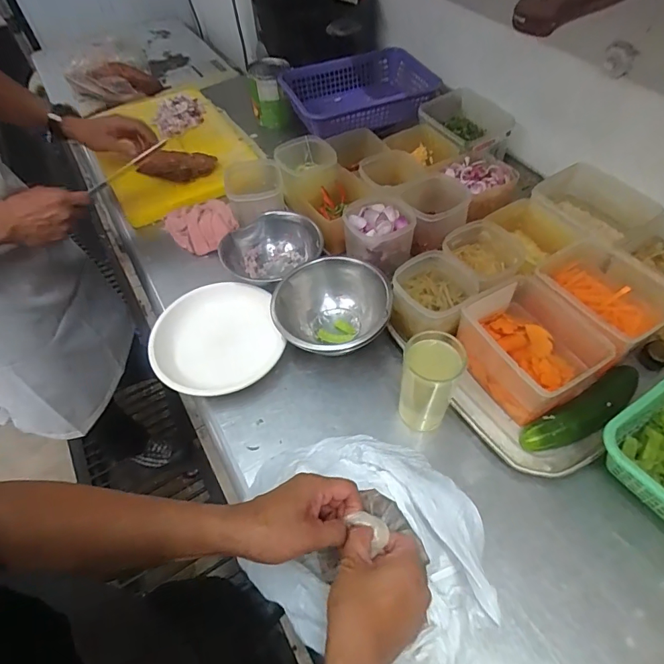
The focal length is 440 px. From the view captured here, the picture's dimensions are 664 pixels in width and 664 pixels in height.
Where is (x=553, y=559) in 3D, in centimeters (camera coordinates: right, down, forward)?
(25.2, 25.8, 49.7)

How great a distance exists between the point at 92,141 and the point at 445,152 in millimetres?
762

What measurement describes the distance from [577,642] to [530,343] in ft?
1.153

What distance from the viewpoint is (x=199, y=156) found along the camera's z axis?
0.981m

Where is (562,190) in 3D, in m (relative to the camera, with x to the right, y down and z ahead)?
(0.414, -0.255, 0.787)

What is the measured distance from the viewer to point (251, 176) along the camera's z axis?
0.839m

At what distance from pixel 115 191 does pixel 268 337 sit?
0.568 metres

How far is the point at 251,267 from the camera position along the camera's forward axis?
0.804 m

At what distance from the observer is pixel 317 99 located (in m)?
1.083

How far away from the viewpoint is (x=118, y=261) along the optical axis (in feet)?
7.152

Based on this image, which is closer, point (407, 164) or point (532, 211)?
point (532, 211)

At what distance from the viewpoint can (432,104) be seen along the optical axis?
3.085 feet

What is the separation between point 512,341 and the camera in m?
0.627

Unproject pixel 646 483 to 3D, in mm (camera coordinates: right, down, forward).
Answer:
(353, 170, 491)

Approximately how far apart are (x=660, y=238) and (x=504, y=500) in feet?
1.623

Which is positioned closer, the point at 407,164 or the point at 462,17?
the point at 407,164

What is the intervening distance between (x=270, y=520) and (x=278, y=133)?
1020 mm

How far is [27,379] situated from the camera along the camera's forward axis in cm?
94.4

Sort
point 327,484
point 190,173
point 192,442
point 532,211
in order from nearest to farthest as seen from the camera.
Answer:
point 327,484
point 532,211
point 190,173
point 192,442

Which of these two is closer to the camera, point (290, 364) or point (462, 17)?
point (290, 364)

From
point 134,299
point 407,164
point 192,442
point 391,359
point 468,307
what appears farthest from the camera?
point 134,299

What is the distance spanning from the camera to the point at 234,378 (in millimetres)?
618

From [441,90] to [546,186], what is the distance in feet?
1.157
